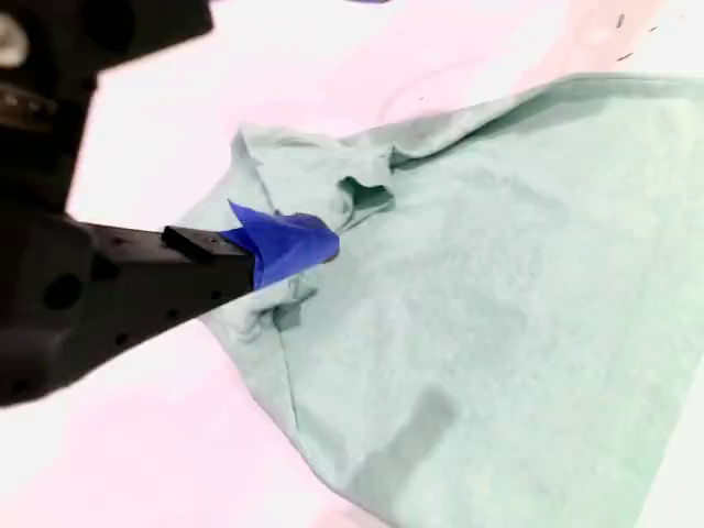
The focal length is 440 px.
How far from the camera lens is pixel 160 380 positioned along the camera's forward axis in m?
0.209

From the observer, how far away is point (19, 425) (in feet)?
0.806

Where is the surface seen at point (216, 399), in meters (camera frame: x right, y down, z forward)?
(-0.061, 0.056, 0.188)

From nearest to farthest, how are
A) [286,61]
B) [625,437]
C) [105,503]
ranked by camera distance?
1. [625,437]
2. [105,503]
3. [286,61]

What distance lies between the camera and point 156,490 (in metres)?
0.183

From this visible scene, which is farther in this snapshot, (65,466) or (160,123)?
(160,123)

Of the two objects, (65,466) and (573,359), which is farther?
(65,466)

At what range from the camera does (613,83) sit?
15.3 cm

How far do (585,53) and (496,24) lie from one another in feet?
0.153

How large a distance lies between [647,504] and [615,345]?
0.041 metres

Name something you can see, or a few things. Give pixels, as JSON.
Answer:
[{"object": "tshirt", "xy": [495, 309]}]

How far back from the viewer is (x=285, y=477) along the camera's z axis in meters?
0.158

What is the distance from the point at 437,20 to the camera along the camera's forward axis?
21.6 centimetres

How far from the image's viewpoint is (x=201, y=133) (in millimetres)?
280

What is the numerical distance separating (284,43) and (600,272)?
0.776 feet

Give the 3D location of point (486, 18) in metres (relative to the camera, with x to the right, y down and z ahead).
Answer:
(0.061, -0.118, 0.201)

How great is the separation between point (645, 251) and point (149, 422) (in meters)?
0.212

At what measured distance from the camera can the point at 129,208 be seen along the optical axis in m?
0.282
